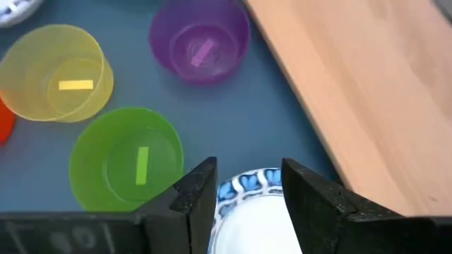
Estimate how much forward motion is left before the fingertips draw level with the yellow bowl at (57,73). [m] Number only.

0.210

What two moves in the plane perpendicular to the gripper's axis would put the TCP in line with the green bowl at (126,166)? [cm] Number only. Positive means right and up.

[-12.4, -7.4]

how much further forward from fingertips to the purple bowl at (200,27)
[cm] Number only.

23.7

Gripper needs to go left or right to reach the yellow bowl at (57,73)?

left

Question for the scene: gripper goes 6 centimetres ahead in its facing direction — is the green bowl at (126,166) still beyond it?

yes

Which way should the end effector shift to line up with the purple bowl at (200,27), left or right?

left

